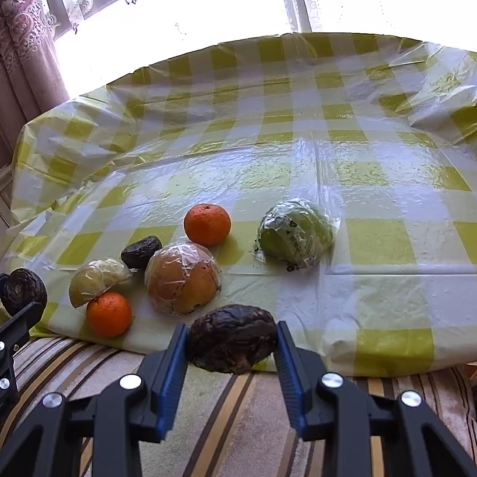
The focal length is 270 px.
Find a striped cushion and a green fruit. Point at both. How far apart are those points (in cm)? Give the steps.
Striped cushion: at (232, 463), depth ~ 10.7 cm
Green fruit: at (295, 232), depth ~ 19.0 cm
Gap across the image ~ 13.0 cm
Depth gap = 19.0 - 10.7 = 8.3 cm
Straight-line distance = sqrt(gap across the image**2 + depth gap**2) = sqrt(13.0**2 + 8.3**2) = 15.4 cm
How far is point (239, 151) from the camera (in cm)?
37.1
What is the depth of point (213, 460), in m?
0.110
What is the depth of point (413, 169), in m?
0.257
